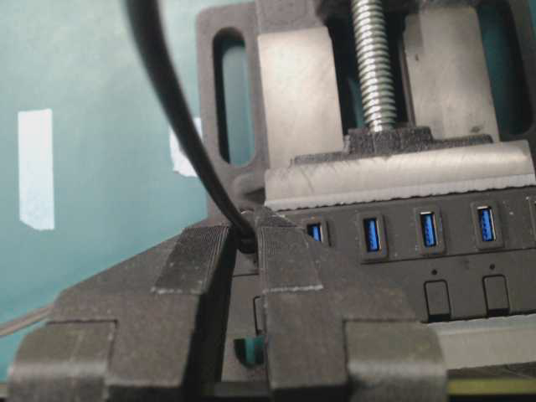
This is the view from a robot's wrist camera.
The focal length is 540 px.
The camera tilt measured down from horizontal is 78 deg.
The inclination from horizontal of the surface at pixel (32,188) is 0 deg.
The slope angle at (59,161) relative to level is 0 deg.
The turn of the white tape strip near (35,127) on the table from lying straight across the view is 86 deg.
